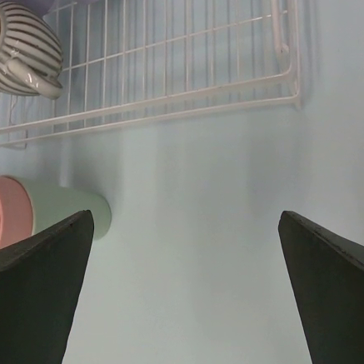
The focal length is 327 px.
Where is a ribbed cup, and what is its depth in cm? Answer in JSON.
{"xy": [10, 37], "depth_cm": 33.7}
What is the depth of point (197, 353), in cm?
34.4
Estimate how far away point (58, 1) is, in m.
0.419
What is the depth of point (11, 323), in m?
0.083
